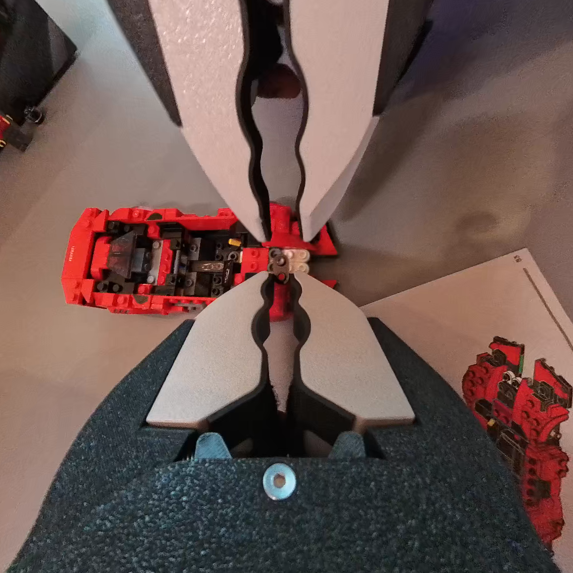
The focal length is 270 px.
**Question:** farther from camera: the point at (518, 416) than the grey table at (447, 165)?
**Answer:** no

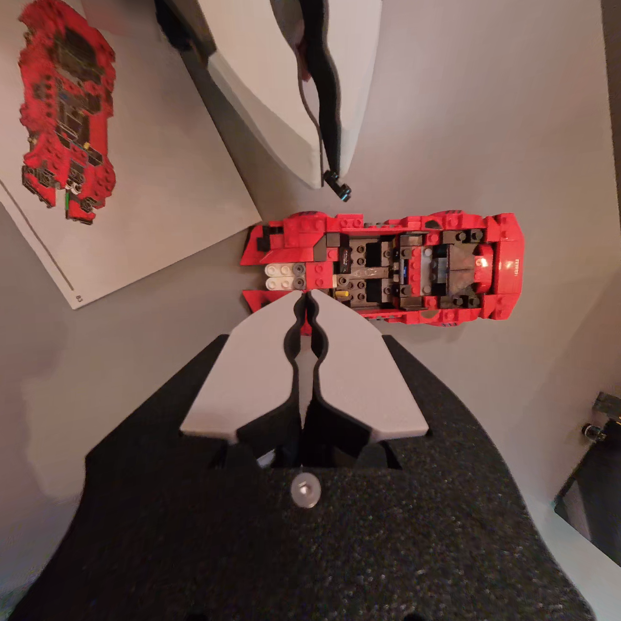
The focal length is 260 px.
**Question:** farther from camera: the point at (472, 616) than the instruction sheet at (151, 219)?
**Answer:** no

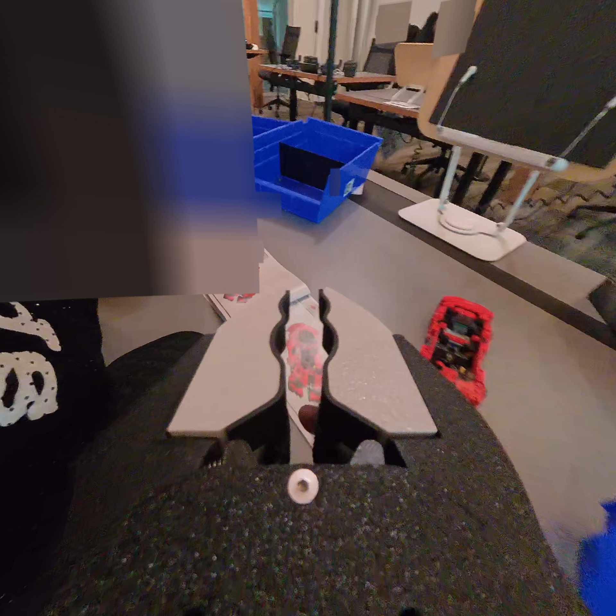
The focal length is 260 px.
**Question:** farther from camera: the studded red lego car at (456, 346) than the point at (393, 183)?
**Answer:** no

